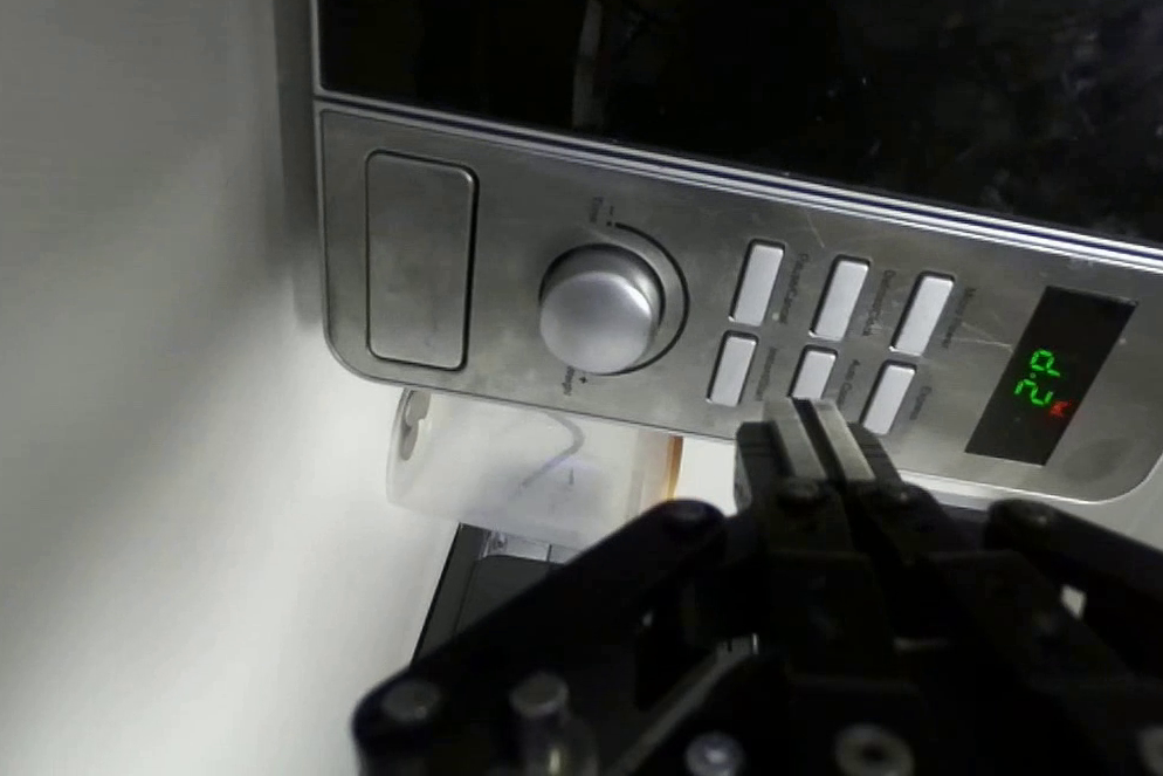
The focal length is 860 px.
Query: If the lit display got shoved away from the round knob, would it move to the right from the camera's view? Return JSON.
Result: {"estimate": "yes"}
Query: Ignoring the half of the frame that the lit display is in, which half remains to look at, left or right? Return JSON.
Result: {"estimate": "left"}
